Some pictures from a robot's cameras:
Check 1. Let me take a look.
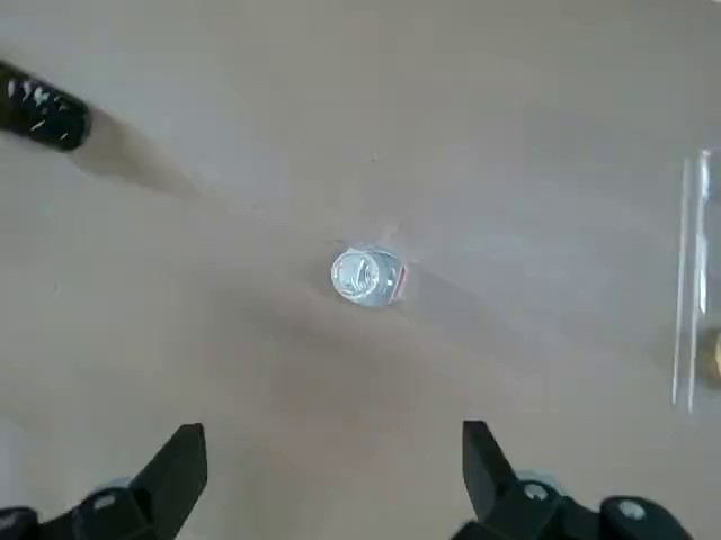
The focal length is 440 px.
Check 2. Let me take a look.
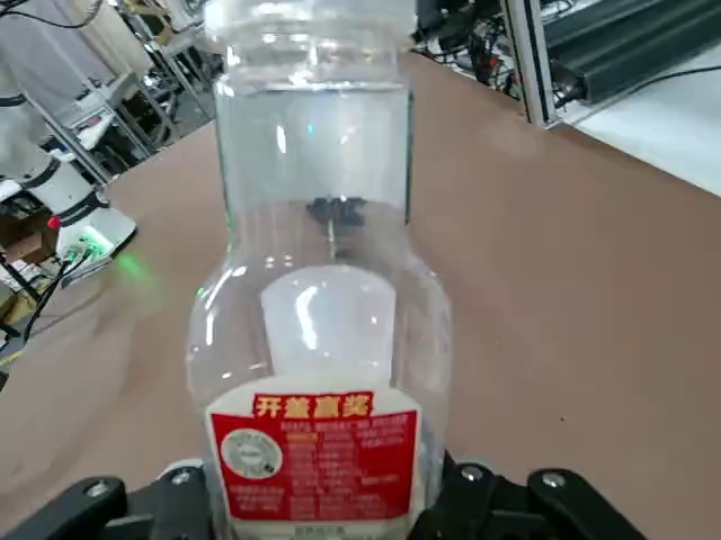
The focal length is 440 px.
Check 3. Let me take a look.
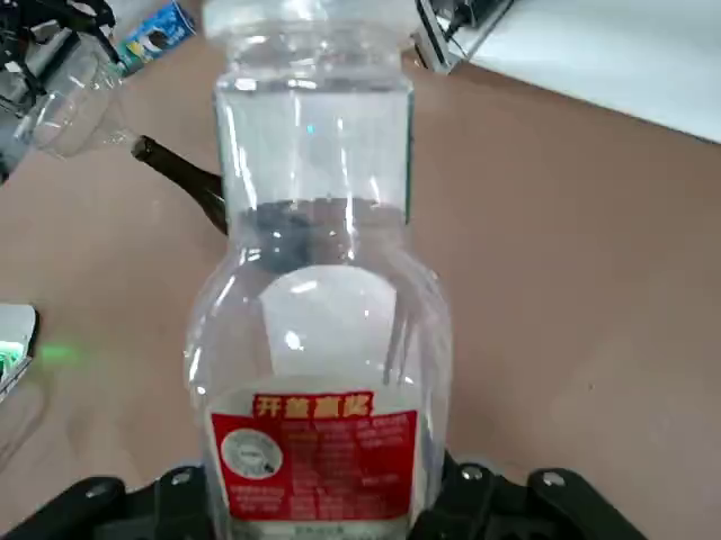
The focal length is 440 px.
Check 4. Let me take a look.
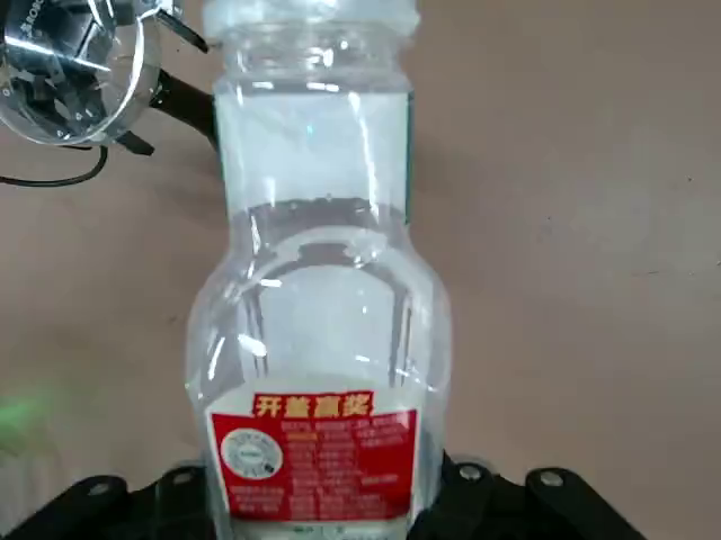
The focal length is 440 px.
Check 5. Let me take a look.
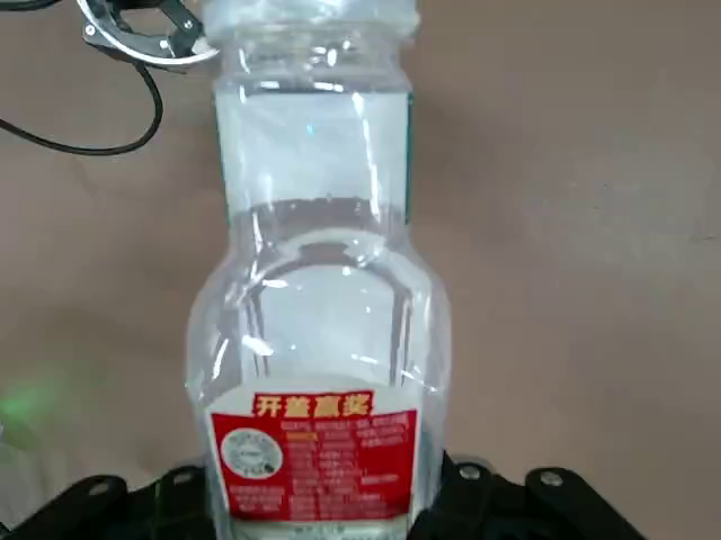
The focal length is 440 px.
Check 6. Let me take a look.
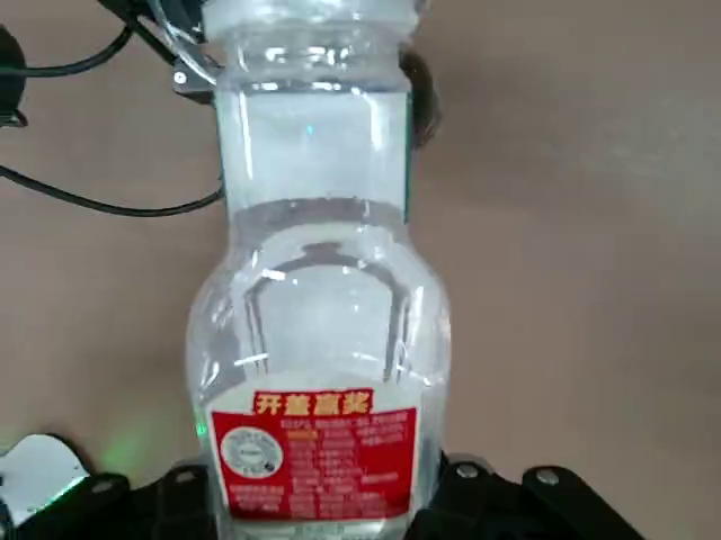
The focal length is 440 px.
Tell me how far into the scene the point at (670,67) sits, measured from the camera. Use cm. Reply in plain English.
The point at (670,67) appears at a camera distance of 45.0 cm.
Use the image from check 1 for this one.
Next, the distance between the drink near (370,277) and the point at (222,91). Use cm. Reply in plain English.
A string stretched from the drink near (370,277) to the point at (222,91) would measure 40.3 cm.
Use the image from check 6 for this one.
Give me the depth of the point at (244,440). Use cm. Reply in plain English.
The point at (244,440) has a depth from the camera of 10.6 cm.
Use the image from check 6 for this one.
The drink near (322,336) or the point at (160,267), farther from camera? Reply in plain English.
When the drink near (322,336) and the point at (160,267) are compared by camera distance, the farther is the point at (160,267).
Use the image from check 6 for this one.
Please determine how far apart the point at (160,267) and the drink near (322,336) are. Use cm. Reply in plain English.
The segment joining the point at (160,267) and the drink near (322,336) has a length of 57.9 cm.
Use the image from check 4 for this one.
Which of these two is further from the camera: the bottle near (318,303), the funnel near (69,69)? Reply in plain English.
As for the bottle near (318,303) and the funnel near (69,69), the farther away is the funnel.
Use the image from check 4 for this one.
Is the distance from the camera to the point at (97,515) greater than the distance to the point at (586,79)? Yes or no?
No.
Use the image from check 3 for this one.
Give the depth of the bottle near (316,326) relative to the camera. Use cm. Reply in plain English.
The depth of the bottle near (316,326) is 10.8 cm.
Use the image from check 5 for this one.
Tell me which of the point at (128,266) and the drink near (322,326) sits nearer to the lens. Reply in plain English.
Of the point at (128,266) and the drink near (322,326), the camera is closer to the drink near (322,326).
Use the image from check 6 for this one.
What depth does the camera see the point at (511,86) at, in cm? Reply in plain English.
Relative to the camera, the point at (511,86) sits at a depth of 48.5 cm.
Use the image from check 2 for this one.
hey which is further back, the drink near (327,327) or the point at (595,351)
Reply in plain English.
Depth comparison of the drink near (327,327) and the point at (595,351): the farther is the point at (595,351).
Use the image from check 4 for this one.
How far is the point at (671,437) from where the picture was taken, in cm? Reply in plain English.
Looking through the camera, the point at (671,437) is about 51.6 cm away.
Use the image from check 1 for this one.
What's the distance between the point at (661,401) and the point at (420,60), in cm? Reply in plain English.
The distance of the point at (661,401) from the point at (420,60) is about 50.6 cm.
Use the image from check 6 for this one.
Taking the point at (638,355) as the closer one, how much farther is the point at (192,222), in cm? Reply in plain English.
Depth-wise, the point at (192,222) exceeds the point at (638,355) by 9.2 cm.
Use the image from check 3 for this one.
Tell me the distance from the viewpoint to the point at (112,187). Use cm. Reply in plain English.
Seen from the camera, the point at (112,187) lies at a depth of 106.6 cm.
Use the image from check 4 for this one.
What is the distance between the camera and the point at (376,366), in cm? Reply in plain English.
The depth at the point at (376,366) is 10.8 cm.
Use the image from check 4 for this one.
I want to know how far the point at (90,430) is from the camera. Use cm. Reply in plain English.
The point at (90,430) has a depth from the camera of 70.8 cm.
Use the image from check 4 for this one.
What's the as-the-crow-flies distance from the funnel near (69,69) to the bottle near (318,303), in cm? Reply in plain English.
The 3D distance between the funnel near (69,69) and the bottle near (318,303) comes to 27.6 cm.
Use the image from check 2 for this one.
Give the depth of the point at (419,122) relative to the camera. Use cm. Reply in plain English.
From the lens, the point at (419,122) is about 94.3 cm away.
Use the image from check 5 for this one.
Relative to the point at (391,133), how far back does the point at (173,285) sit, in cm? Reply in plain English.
From the camera, the point at (173,285) is more distant than the point at (391,133) by 45.0 cm.
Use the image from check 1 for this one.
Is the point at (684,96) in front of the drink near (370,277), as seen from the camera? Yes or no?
No.
